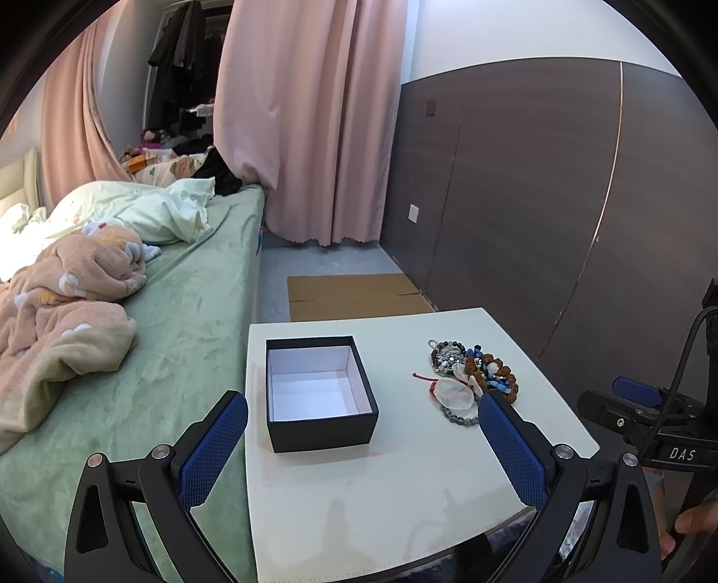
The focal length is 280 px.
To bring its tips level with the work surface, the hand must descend 16.5 centimeters.
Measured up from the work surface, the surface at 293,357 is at 3.2 centimeters.
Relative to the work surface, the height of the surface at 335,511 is 0.0 centimeters.
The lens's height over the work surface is 26.7 centimeters.
